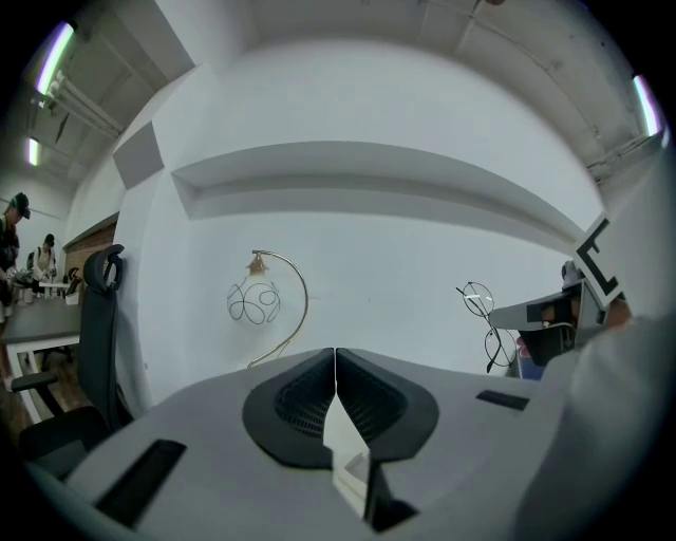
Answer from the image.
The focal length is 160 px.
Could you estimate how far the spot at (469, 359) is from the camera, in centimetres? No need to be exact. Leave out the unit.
44
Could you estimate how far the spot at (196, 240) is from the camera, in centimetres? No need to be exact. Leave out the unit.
51
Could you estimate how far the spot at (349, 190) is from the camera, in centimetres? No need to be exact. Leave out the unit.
50
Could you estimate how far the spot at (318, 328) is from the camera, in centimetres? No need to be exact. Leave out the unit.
47
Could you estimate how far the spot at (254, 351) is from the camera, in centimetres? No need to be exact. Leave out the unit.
47
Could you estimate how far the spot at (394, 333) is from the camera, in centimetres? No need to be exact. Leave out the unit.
46
